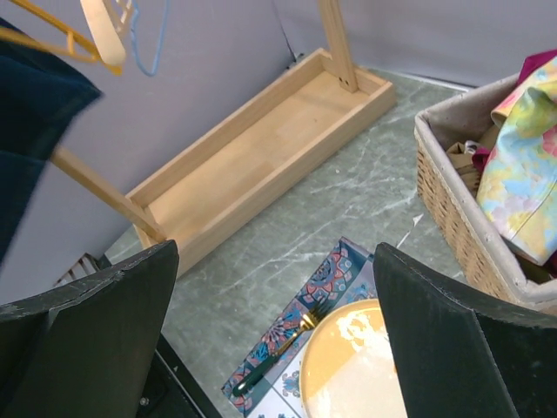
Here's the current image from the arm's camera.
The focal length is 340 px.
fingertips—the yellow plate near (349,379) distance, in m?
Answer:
Approximately 0.380m
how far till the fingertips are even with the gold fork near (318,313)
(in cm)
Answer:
Approximately 12.8cm
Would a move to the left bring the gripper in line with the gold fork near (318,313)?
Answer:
No
